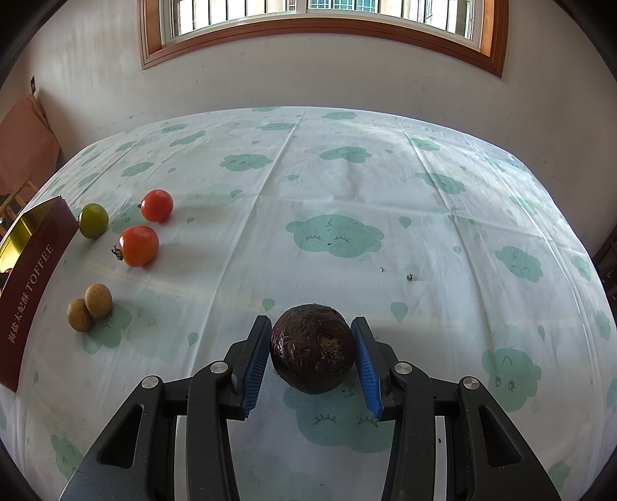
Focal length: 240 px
| sensor-to-rough dark brown round fruit near (311, 341) distance | 0.09 metres |
| width of the rough dark brown round fruit near (311, 341) | 0.04 metres |
